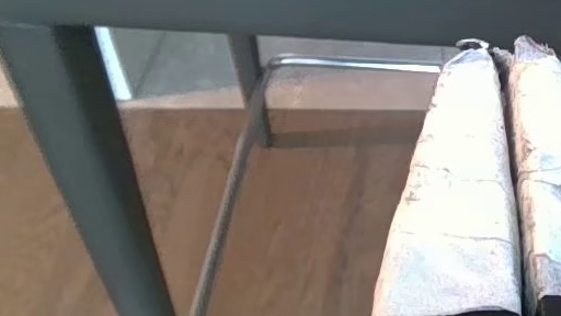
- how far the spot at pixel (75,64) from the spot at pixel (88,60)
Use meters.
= 0.014
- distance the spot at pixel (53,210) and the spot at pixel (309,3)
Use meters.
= 0.773
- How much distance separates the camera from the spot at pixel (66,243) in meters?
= 1.033
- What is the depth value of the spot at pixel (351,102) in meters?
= 1.150
